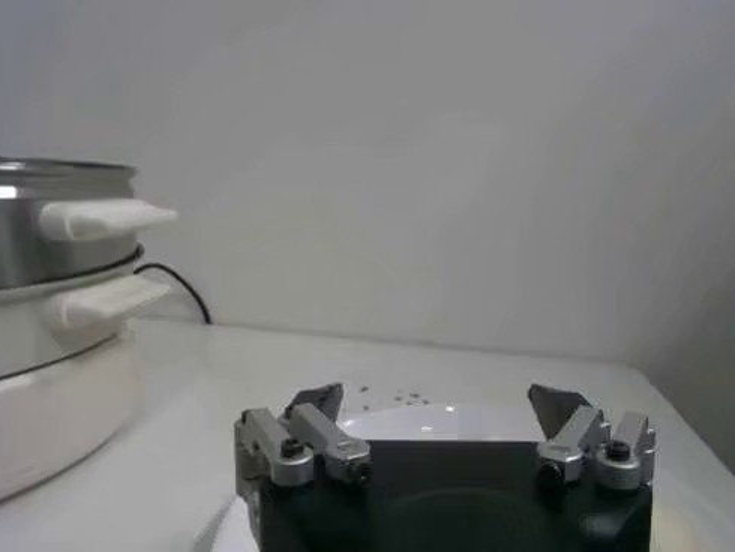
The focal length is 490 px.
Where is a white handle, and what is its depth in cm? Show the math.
Location: (74, 221)
Opposite edges: (39, 222), (176, 216)
Span in the image = √((176 - 39)² + (222 - 216)²) = 137 px
True span ≈ 9.2 cm
Distance = focal length × true span / span in the image = 490 × 9.2 / 137 = 32.9 cm
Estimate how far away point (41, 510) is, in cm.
32.7
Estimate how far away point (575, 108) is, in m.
0.593
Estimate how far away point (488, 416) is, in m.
0.500
